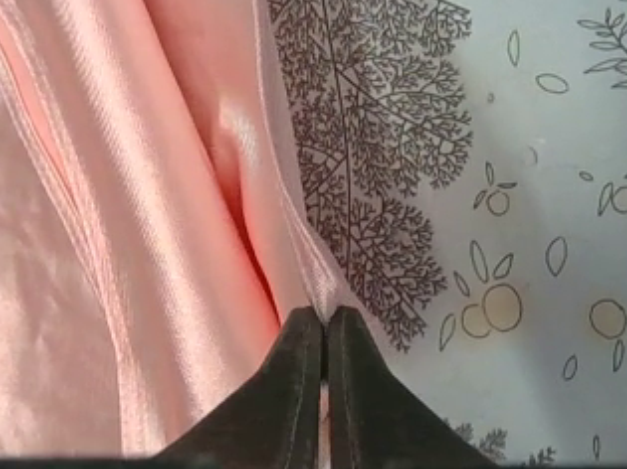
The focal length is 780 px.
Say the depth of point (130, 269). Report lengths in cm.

Around 22.5 cm

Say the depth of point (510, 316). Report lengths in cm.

Around 18.2 cm

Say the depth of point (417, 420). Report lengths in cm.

Around 9.1 cm

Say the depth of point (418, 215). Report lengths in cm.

Around 19.2 cm

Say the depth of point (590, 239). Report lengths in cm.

Around 17.1 cm

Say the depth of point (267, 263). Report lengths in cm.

Around 19.1 cm

